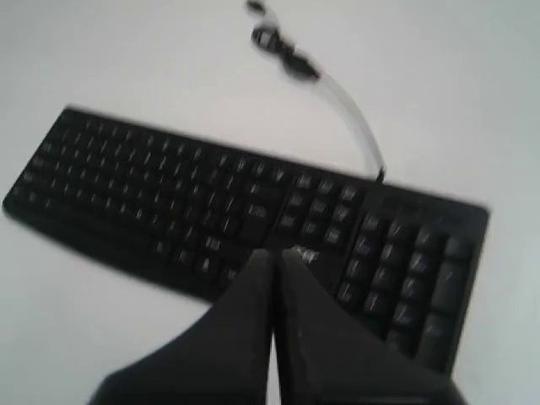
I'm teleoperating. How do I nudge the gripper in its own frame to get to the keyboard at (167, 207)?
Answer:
9.0 centimeters to the left, 7.4 centimeters down, 24.2 centimeters forward
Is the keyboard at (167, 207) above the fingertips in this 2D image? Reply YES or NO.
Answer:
YES
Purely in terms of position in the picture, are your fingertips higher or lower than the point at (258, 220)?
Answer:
lower
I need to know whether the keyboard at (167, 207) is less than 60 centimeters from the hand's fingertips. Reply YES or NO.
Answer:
YES
